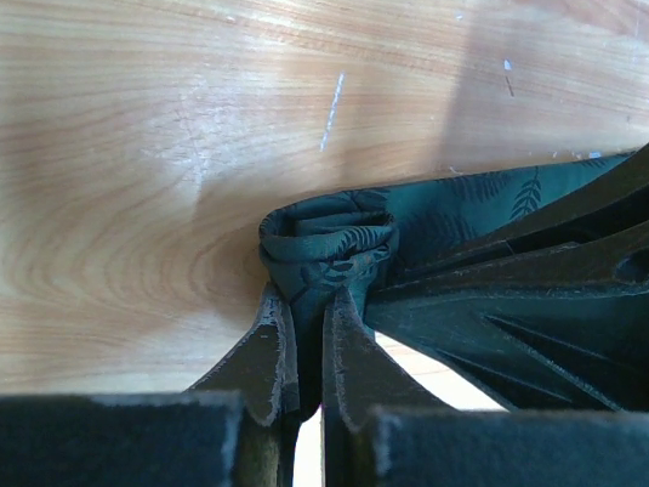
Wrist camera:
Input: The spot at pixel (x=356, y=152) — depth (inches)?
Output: 6.3 inches
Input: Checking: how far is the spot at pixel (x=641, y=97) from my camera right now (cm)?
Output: 22.5 centimeters
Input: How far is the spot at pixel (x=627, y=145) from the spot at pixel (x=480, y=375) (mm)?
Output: 143 millimeters
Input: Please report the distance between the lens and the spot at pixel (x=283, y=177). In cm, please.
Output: 15.0 centimeters
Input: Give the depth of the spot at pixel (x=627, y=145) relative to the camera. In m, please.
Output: 0.232 meters
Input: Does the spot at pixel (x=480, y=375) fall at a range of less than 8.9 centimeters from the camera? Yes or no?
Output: No
